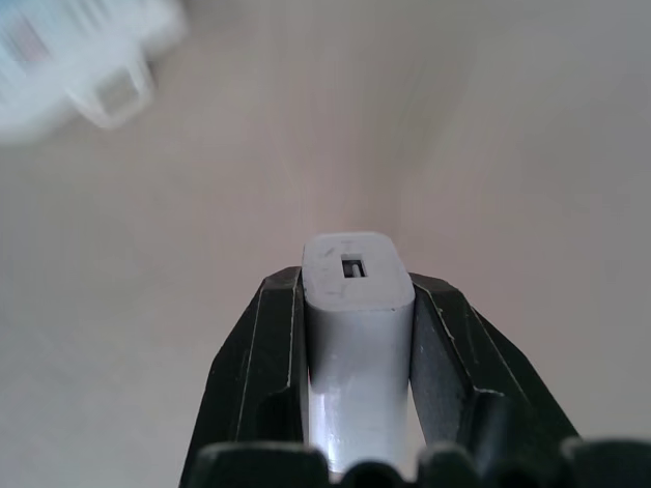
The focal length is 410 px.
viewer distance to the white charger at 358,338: 8.0 cm.
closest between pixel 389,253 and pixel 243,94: Pixel 389,253.
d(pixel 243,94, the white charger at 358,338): 8.3 cm.
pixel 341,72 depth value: 12.5 cm.
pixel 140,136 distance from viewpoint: 12.4 cm.
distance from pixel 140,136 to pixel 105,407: 10.3 cm.
